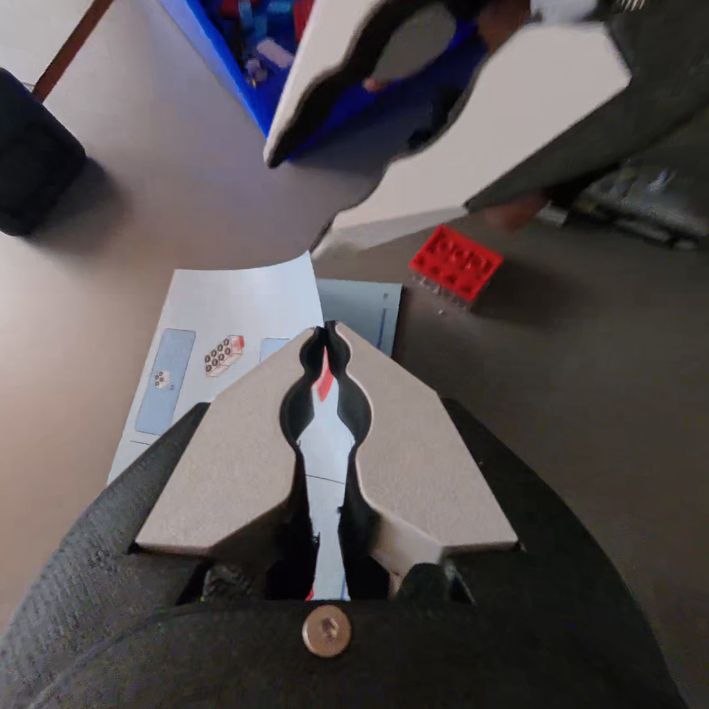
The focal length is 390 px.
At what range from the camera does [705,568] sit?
0.141 meters

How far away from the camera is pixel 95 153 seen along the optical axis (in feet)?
0.824

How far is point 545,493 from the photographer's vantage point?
0.246 ft

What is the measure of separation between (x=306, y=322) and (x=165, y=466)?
0.394 ft

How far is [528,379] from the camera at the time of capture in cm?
16.9

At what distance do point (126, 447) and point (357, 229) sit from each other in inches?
6.05

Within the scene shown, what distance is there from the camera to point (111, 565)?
57 millimetres

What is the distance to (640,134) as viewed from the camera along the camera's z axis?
0.092 m

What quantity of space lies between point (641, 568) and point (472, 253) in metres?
0.135

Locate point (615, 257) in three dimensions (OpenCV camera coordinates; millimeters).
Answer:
(112, -42, 180)

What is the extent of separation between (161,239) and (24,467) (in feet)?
0.472

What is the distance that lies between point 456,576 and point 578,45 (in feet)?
0.365

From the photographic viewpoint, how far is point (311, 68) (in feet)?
0.406

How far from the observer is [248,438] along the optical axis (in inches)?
3.27

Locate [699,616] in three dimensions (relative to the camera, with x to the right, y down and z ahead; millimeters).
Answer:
(115, 89, 137)

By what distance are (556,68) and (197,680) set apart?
0.132 m

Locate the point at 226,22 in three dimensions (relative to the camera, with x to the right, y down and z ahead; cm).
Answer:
(-8.9, -22.4, 26.6)

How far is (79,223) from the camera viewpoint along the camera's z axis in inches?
9.24
